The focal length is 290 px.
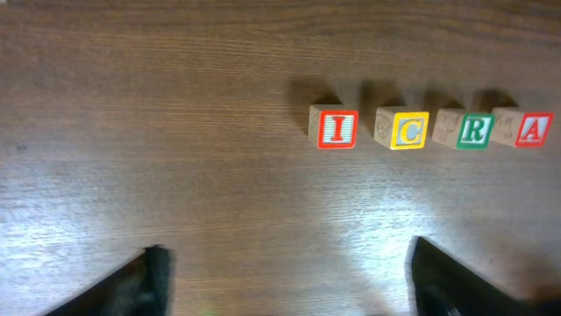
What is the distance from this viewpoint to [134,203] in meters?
0.241

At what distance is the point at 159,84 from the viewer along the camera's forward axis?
0.706 feet

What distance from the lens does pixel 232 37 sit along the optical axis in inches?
8.37

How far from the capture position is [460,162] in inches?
10.91

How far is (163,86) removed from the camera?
0.708 feet

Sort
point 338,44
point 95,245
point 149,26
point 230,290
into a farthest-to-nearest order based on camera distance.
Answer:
point 230,290 → point 95,245 → point 338,44 → point 149,26

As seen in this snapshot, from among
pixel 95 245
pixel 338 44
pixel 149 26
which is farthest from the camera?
pixel 95 245

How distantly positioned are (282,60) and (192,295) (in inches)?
9.32

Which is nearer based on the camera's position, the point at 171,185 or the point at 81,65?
the point at 81,65

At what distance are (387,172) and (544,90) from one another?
16.6cm

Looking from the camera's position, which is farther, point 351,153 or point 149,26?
point 351,153

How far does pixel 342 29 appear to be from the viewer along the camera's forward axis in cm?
22.3

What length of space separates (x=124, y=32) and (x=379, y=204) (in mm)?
260

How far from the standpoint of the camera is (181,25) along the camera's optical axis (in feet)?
0.674

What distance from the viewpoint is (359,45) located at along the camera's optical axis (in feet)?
0.748

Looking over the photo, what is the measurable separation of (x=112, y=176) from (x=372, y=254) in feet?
0.844

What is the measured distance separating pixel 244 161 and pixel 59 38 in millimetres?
158

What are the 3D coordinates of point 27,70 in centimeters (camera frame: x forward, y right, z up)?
(19.9, -17.9, 6.2)

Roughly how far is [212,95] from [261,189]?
3.57 inches

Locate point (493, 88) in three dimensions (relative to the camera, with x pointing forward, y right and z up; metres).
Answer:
(0.256, 0.193, 0.064)

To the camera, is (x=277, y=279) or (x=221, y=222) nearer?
(x=221, y=222)

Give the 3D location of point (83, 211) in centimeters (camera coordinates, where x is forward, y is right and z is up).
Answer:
(23.7, -16.5, -4.4)

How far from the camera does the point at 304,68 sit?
227 mm
